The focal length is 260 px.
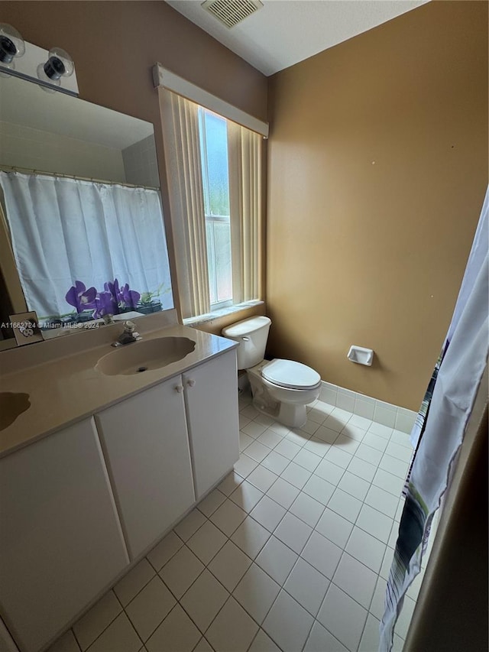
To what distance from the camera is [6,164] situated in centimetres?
98

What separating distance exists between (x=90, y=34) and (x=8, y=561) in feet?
6.39

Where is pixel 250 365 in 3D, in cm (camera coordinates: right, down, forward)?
(5, 32, 206)

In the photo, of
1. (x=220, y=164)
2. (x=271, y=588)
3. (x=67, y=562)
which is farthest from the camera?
(x=220, y=164)

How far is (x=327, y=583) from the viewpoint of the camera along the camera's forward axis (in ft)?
3.46

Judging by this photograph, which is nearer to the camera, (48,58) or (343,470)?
(48,58)

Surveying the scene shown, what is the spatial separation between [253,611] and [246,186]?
2.40m

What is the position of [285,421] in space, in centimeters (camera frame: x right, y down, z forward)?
(31, 73, 195)

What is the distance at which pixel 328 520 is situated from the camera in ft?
4.26

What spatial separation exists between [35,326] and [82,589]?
1013 millimetres

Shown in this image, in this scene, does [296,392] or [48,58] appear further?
[296,392]

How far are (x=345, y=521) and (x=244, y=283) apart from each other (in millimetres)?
1709

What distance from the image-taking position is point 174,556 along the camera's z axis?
3.79ft

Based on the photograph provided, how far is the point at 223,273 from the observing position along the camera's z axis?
2061 millimetres

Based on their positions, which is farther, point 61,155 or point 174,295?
point 174,295

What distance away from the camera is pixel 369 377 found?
6.40ft

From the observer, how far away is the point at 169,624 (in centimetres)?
95

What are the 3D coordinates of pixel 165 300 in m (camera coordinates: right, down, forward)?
(-0.49, -0.16, 1.59)

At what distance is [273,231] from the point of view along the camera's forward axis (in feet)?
7.09

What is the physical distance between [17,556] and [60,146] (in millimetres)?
1488

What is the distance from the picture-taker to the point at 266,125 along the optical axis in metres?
1.93

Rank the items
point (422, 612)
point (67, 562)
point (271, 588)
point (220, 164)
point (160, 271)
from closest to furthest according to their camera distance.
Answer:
point (422, 612) < point (67, 562) < point (271, 588) < point (160, 271) < point (220, 164)

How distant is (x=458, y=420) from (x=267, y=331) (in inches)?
65.6
